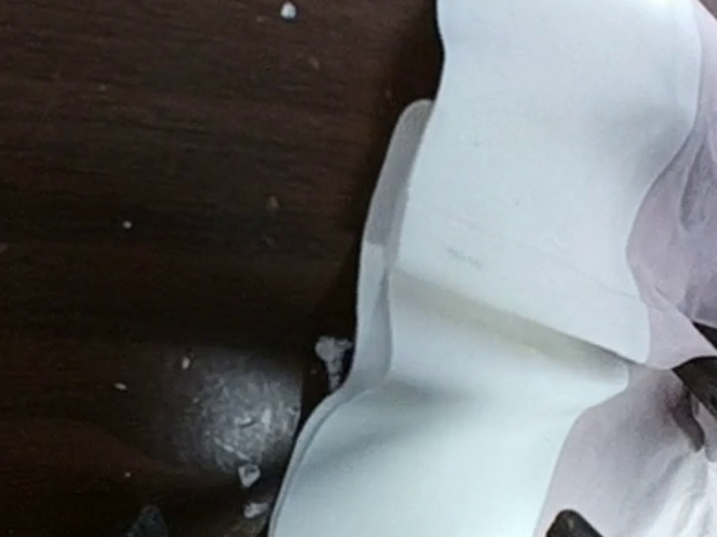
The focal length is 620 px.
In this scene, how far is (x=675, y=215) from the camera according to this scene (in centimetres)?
15.9

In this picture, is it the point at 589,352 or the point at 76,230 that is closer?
the point at 76,230

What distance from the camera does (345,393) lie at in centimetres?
11.2

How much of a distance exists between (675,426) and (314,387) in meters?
0.136

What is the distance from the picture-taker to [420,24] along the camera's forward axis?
11.3 cm

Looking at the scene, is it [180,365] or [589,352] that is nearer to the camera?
[180,365]

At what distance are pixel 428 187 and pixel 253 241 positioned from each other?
33mm

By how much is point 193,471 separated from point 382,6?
91mm

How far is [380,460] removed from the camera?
0.117 meters

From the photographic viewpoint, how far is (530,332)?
0.123 metres

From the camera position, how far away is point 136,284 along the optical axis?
9.1 cm

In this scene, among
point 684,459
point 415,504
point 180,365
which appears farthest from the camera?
point 684,459

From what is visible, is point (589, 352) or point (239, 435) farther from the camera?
point (589, 352)

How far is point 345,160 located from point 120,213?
0.134 feet

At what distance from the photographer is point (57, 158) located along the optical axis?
8.2 cm

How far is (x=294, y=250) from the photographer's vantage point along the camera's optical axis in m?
0.105

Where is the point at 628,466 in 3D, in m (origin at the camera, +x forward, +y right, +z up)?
(0.169, 0.082, -0.061)

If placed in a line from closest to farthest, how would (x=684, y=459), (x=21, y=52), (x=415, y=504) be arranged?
1. (x=21, y=52)
2. (x=415, y=504)
3. (x=684, y=459)

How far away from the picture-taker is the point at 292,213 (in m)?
0.104

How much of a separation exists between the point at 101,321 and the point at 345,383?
46 mm

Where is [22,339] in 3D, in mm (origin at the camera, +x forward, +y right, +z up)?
(83, -50, -11)

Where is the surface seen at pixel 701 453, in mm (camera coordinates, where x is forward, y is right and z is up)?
(193, 123, -68)

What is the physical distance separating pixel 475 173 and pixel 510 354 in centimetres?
3.7
